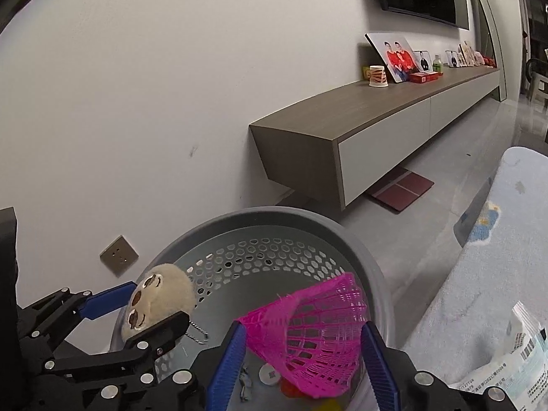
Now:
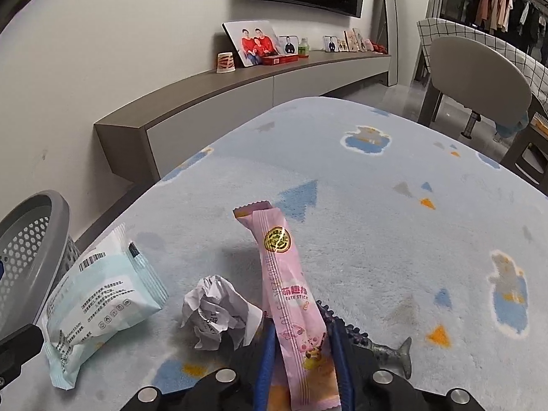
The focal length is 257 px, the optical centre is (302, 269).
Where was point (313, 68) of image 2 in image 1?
[454, 88]
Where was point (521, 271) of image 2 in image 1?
out of view
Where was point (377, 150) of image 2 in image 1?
out of view
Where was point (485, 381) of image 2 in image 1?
out of view
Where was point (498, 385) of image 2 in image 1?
out of view
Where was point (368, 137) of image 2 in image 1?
out of view
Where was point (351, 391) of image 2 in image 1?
on the gripper
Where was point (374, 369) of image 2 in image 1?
on the gripper
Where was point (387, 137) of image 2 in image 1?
out of view
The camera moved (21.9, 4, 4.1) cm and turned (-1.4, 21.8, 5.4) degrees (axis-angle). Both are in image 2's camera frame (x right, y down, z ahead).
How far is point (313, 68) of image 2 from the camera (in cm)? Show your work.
Match in image 1: (454, 88)
Lens distortion: too large to triangulate
Depth ≈ 90.1 cm
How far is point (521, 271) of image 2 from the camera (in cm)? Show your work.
Match in image 1: out of view, so can't triangulate
Depth ≈ 18.2 cm
